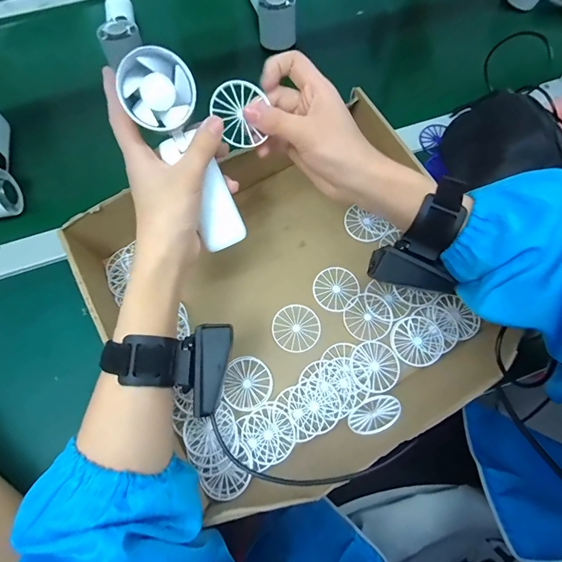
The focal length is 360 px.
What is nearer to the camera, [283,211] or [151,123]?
[151,123]

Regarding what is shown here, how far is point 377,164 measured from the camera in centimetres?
29.1

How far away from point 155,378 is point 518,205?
0.294m

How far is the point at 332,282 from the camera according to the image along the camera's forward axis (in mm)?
403

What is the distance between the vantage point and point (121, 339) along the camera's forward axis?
26.1cm

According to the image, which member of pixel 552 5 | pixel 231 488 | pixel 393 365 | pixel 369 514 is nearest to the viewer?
pixel 231 488

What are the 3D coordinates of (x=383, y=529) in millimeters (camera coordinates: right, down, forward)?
(112, 270, 393)

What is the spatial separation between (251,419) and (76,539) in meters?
0.171

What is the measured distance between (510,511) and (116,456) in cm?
33.2

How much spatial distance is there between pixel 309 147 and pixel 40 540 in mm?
316

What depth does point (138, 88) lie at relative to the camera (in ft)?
0.867

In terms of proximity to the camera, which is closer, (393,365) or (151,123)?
(151,123)

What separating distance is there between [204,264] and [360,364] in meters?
0.201

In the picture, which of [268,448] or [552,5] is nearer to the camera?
[268,448]

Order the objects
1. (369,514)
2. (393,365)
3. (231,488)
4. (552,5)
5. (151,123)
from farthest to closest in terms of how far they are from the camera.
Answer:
(552,5), (369,514), (393,365), (231,488), (151,123)

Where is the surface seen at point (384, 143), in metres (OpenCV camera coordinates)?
(0.109, -0.145, 0.380)

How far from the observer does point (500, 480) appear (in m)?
0.360

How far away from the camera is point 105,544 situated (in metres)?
0.201

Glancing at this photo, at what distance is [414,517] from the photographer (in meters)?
0.408

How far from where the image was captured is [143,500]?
0.742 feet

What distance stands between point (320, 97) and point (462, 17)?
0.822 meters

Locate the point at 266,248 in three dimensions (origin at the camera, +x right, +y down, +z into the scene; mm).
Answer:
(-17, -39, 428)

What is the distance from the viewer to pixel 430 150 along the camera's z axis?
1.567ft
